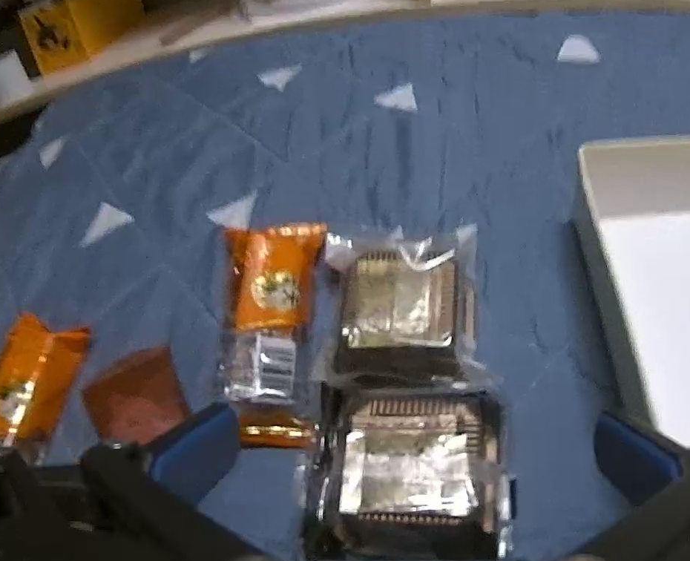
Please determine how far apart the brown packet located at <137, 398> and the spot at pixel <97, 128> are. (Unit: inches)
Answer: 11.8in
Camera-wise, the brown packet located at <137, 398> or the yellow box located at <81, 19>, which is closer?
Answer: the brown packet
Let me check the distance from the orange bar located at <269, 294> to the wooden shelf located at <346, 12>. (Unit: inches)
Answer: 14.5in
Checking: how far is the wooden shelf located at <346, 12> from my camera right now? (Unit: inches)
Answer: 20.0in
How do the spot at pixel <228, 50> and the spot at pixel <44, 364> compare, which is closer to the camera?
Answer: the spot at pixel <44, 364>
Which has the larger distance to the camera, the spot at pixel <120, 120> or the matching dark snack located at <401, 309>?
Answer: the spot at pixel <120, 120>
